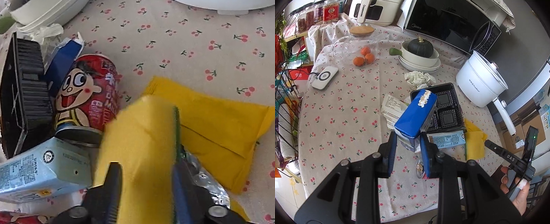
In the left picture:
**What is the distance between the camera and the red can @ column 87, row 94?**
19.5 centimetres

**Along the viewing direction, how far away is the light blue carton @ column 34, row 172?**
16.9 centimetres

**Is the yellow cloth @ column 220, row 128 set back farther from the camera than the surface at column 62, row 7?**
No

**Is the black tray @ column 24, row 94 out past 32 centimetres from the camera?**
No

